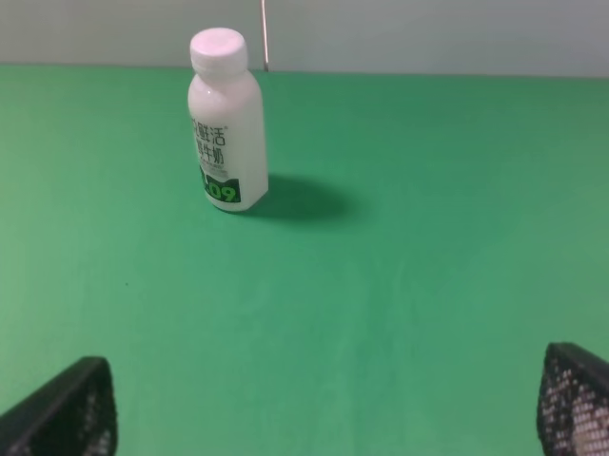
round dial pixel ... No round dial in this image
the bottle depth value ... 43.5 centimeters
